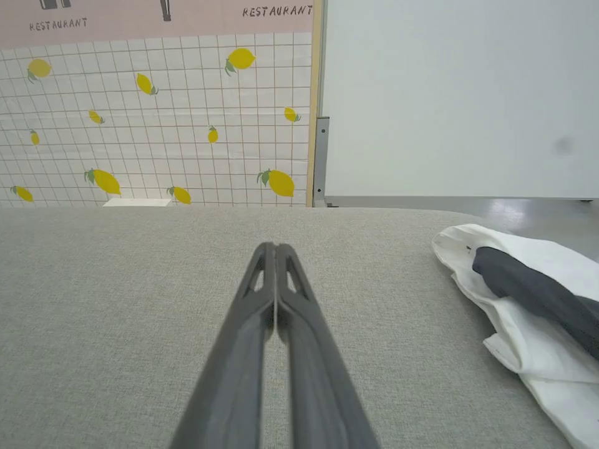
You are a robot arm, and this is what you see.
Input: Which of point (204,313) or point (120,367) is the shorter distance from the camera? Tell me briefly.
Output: Looks like point (120,367).
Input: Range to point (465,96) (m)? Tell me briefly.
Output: I'd say 1.030 m.
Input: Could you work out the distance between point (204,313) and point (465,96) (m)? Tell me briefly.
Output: Around 1.087 m, point to point.
